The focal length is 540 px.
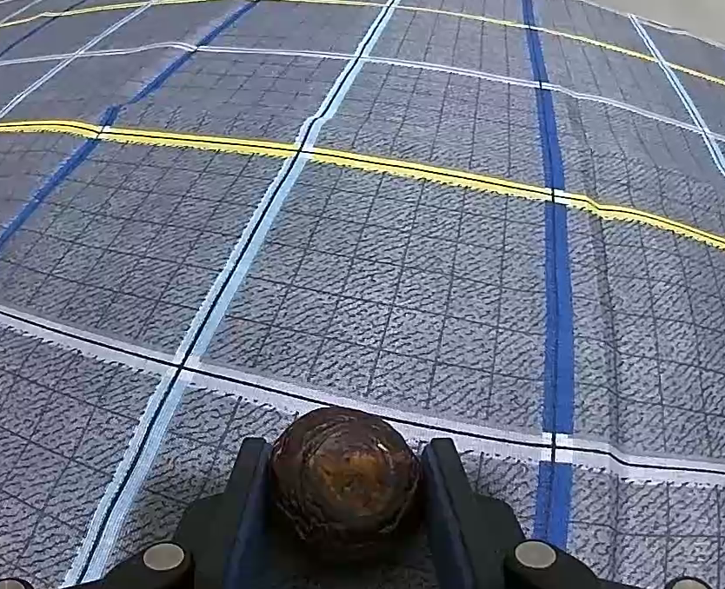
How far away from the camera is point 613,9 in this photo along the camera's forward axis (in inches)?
16.01

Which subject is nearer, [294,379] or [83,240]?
[294,379]

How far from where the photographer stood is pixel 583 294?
0.539 ft

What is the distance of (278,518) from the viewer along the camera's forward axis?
0.346 ft

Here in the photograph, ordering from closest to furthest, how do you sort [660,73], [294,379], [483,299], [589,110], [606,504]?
[606,504] → [294,379] → [483,299] → [589,110] → [660,73]

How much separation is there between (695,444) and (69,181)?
25.3cm

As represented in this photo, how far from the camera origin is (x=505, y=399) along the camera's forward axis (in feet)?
0.455

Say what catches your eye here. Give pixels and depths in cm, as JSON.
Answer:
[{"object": "checked cloth", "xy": [436, 251], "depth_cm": 17.7}]

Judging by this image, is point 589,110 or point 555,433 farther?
point 589,110

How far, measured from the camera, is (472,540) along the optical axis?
8.2cm

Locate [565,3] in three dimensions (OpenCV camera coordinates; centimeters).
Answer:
(18.0, -25.8, 39.9)

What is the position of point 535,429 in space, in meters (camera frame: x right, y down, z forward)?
(0.046, 0.035, 0.132)

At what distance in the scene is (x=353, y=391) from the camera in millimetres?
140

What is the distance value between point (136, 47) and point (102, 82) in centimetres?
5.3

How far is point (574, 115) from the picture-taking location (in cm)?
24.8

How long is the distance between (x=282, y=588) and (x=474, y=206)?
0.145 m

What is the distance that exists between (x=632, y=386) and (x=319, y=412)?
0.303ft

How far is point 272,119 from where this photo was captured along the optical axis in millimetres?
234
